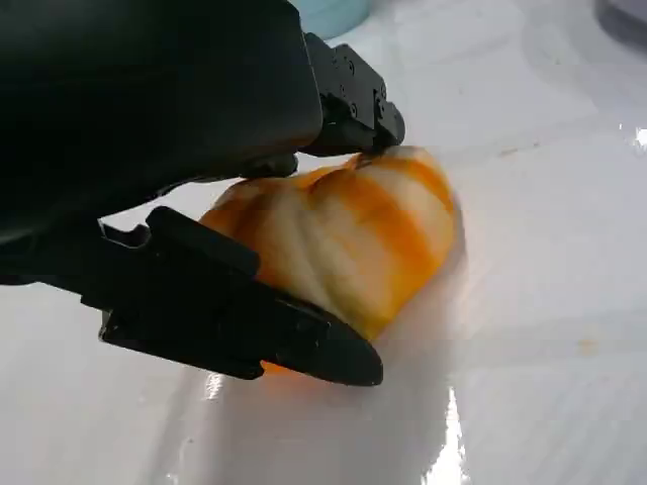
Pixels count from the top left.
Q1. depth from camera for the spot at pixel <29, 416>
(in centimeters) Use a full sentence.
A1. The z-distance from the camera to the spot at pixel <29, 416> is 20.1 cm.

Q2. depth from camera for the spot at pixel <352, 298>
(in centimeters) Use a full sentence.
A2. The z-distance from the camera to the spot at pixel <352, 298> is 12.7 cm.

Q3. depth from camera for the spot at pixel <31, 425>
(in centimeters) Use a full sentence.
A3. The z-distance from the camera to the spot at pixel <31, 425> is 19.7 cm.

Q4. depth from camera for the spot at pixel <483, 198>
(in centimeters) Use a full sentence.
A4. The z-distance from the camera to the spot at pixel <483, 198> is 17.1 cm.

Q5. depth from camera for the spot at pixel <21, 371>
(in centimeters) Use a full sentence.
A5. The z-distance from the camera to the spot at pixel <21, 371> is 23.0 cm.

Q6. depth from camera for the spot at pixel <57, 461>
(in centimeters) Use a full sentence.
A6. The z-distance from the camera to the spot at pixel <57, 461> is 17.5 cm.

